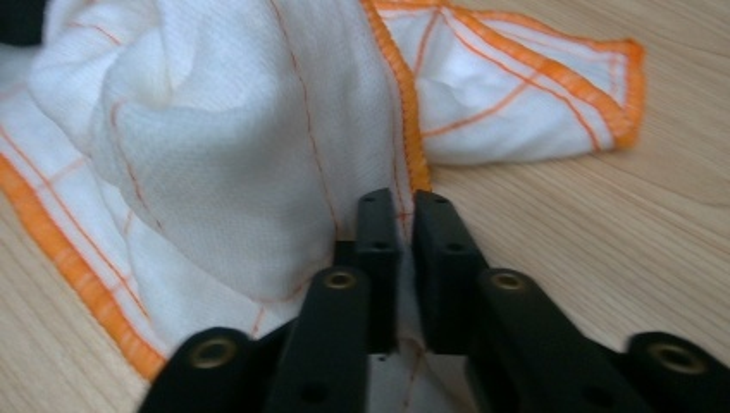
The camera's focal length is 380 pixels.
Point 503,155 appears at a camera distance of 13 centimeters.
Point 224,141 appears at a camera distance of 7 centimeters.
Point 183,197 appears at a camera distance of 7 centimeters.
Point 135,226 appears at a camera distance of 9 centimeters.
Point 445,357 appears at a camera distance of 8 centimeters.
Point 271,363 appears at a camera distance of 6 centimeters.
